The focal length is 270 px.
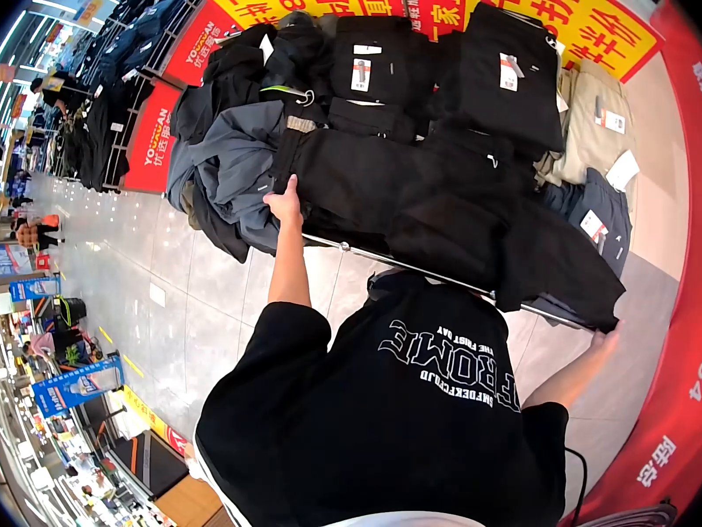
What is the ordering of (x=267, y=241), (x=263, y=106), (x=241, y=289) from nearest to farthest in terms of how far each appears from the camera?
(x=263, y=106) → (x=267, y=241) → (x=241, y=289)

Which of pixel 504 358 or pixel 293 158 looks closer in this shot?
pixel 504 358

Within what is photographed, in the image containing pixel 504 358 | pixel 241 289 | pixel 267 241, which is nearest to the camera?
pixel 504 358

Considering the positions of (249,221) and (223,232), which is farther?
(223,232)

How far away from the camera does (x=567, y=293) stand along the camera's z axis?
1.550 ft

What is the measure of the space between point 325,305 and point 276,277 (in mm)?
1102

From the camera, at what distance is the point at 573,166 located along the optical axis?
0.431 m

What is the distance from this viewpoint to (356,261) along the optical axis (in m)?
1.431

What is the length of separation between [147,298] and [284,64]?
2333mm

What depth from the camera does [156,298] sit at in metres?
1.880

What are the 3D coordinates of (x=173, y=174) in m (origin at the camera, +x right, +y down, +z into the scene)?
(-0.590, -0.298, 0.720)

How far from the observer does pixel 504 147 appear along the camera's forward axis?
0.471 m

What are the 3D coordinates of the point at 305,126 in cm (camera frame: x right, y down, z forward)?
(-11.7, -35.2, 62.5)

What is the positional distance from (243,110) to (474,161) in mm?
542

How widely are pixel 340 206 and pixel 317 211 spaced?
0.404ft

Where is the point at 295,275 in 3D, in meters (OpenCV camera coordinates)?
(-0.097, 0.021, 0.466)

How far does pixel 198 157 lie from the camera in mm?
581

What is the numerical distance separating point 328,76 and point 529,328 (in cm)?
144.9

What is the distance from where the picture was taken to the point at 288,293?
0.439 meters

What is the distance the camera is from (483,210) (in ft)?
1.616

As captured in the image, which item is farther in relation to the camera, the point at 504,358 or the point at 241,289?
the point at 241,289

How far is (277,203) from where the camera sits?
1.835ft

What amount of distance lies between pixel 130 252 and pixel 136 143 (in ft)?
4.967
